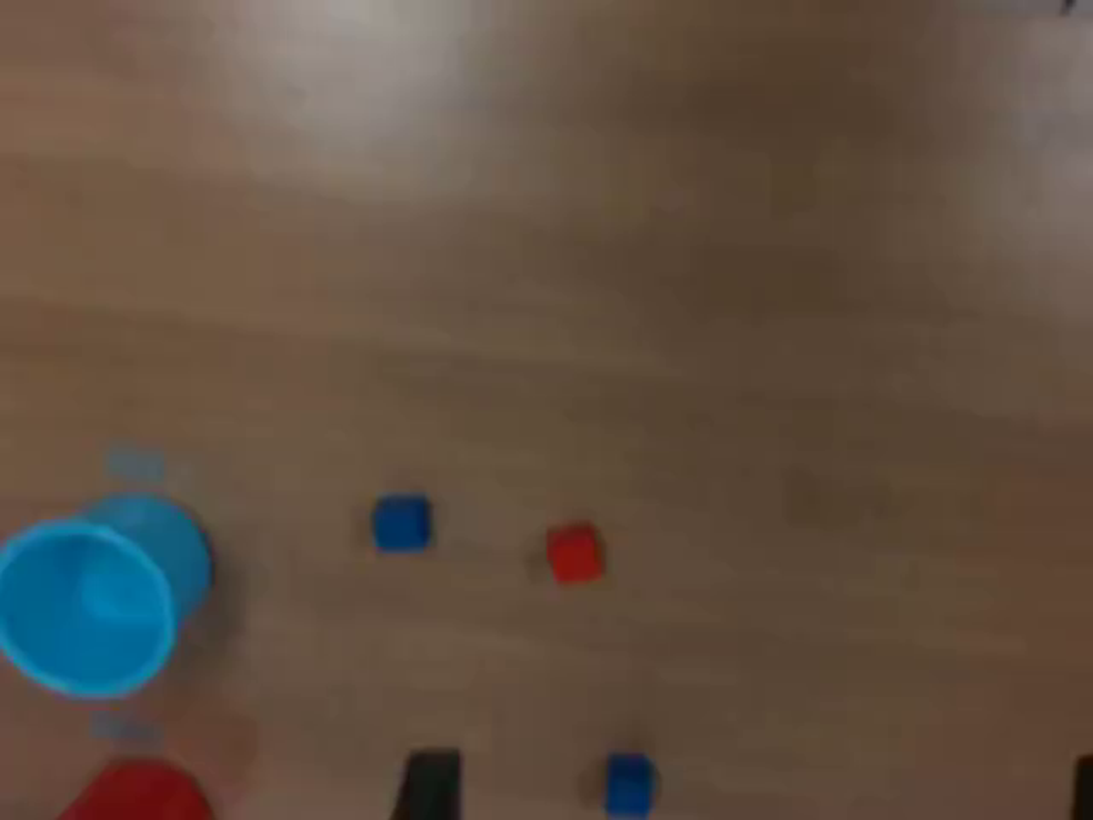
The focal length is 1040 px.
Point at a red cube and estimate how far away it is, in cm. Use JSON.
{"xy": [576, 552], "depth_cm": 56.8}
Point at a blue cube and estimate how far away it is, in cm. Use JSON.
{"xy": [400, 523], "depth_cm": 56.4}
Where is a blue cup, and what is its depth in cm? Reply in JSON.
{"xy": [96, 597], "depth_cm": 60.8}
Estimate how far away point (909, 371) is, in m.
0.561
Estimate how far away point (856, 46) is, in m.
0.521
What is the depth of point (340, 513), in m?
0.595
